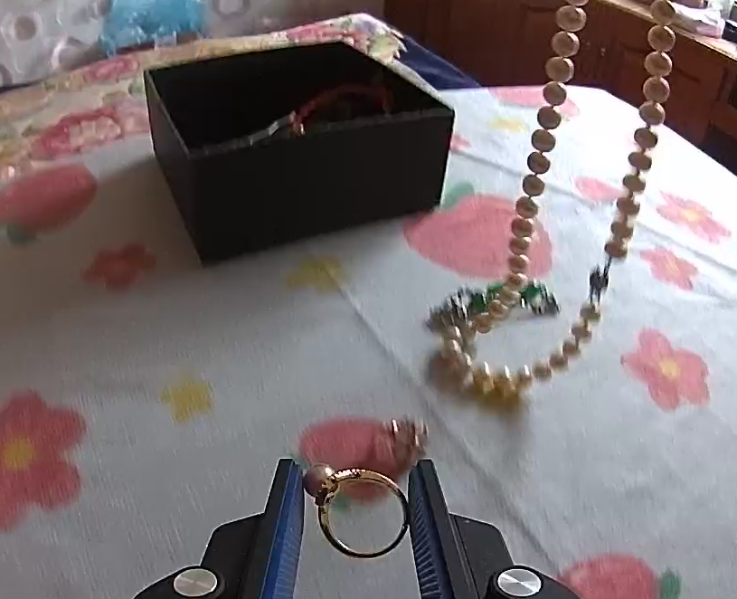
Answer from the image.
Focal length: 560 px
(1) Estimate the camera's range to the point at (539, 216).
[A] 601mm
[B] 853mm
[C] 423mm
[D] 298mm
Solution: D
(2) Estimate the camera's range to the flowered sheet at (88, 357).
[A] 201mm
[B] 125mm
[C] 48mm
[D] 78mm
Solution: A
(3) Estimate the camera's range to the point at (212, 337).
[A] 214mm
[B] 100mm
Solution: A
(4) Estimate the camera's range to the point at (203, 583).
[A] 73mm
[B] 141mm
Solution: A
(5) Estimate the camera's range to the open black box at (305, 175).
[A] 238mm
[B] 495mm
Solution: A
